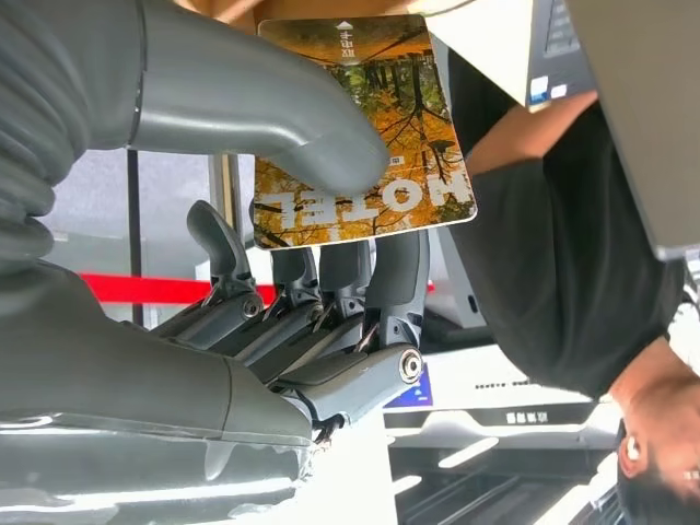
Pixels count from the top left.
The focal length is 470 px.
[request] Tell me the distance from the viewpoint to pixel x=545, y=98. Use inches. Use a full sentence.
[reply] Pixel x=545, y=98 has a depth from the camera of 19.7 inches.
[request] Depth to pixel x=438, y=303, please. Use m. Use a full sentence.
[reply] Pixel x=438, y=303 has a depth from the camera of 1.211 metres.
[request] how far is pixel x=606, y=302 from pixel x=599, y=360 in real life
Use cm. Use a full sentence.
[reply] Pixel x=606, y=302 lies at a distance from pixel x=599, y=360 of about 8.4 centimetres.
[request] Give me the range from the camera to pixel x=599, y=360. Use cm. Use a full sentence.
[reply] The z-distance from the camera to pixel x=599, y=360 is 63.0 centimetres.
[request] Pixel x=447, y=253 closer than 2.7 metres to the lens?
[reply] yep
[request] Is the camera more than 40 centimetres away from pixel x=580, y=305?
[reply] yep
